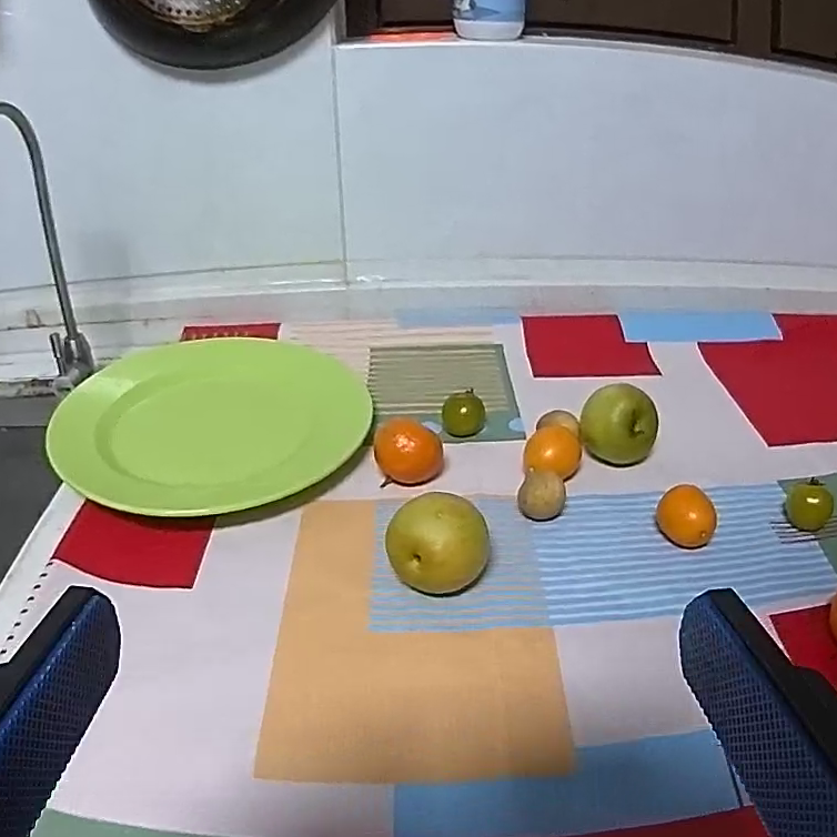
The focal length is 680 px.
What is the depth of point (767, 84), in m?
0.482
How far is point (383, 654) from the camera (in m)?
0.289
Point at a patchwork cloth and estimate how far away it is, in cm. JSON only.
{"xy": [419, 689], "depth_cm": 27.2}
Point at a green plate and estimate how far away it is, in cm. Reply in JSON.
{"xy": [209, 424], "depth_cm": 44.9}
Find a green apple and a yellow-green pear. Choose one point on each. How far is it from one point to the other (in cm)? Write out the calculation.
Green apple: pixel (617, 424), depth ≈ 38.7 cm
Yellow-green pear: pixel (437, 542), depth ≈ 30.1 cm
Offset in the image plane ≈ 12.1 cm
Depth offset = 38.7 - 30.1 = 8.6 cm
Straight-line distance = √(offset in the image plane² + depth offset²) = √(12.1² + 8.6²) = 14.8 cm
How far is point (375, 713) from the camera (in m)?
0.261
